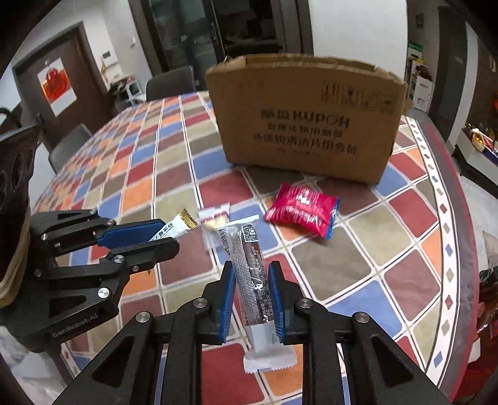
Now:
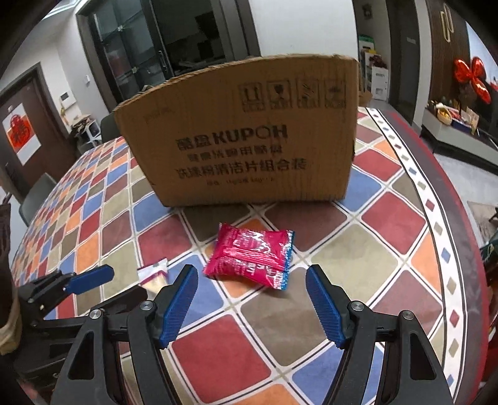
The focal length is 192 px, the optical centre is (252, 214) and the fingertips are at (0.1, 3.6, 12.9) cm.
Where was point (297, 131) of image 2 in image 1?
[356, 125]
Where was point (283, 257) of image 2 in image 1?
[330, 216]
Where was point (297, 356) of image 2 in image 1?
[331, 294]
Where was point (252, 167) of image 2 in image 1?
[316, 144]
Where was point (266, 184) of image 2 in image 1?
[322, 160]
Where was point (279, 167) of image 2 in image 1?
[336, 149]
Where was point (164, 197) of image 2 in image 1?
[232, 154]
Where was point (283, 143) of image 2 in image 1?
[344, 132]
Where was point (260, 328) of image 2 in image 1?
[306, 267]
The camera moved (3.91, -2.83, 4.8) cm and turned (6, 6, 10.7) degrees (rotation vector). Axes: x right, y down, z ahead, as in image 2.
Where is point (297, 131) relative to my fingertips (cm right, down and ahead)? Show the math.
Match in image 1: (356, 125)
Lens distortion: too large to triangulate
Depth by eye ≈ 14.1 cm
Right of the camera ≈ 3.6 cm
Down from the camera ≈ -6.7 cm
From the fingertips = (right, down, depth) - fingertips = (3.6, -6.7, 14.1) - (0.1, 3.6, 12.9) = (3.5, -10.3, 1.2) cm
Would closing now pinch that exact spot? no
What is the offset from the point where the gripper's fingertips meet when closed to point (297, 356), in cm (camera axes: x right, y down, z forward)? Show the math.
Match in image 1: (331, 294)
Lens distortion: too large to triangulate
Depth by eye ≈ 11.5 cm
Right of the camera ≈ 3.5 cm
Down from the camera ≈ 10.9 cm
From the fingertips = (right, down, depth) - fingertips = (3.5, 10.9, 11.5) - (0.1, 3.6, 12.9) = (3.4, 7.3, -1.4) cm
Would closing now pinch that exact spot? no
